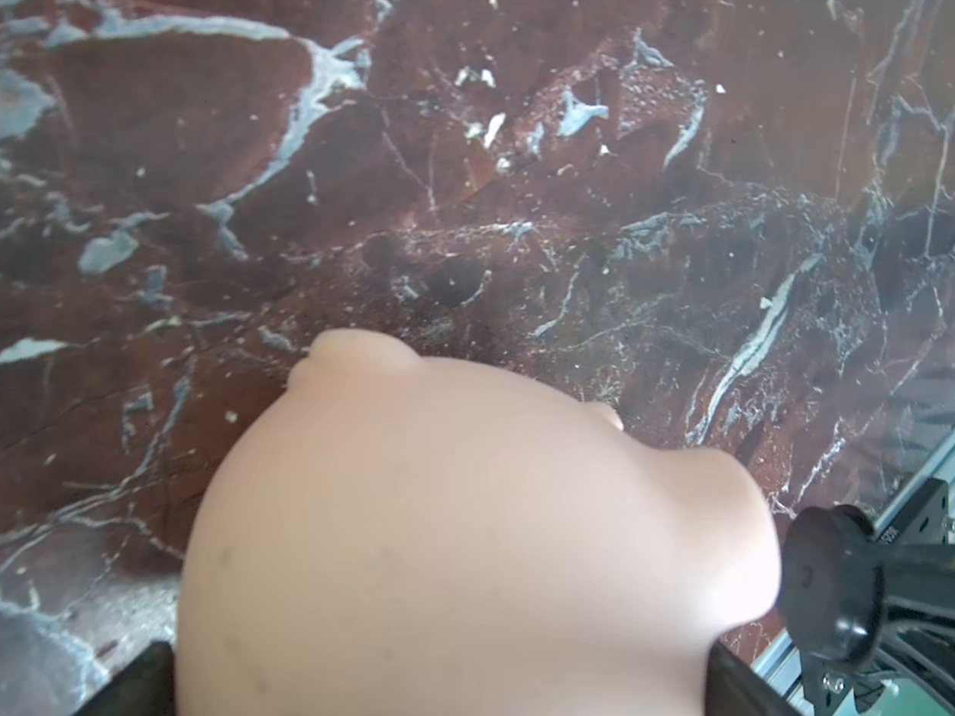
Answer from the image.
Tell me the sideways offset of the peach piggy bank relative to the end effector. Right 0.2 in
Up-down offset from the TCP line to the peach piggy bank, per the wrist camera? Up 1.1 in
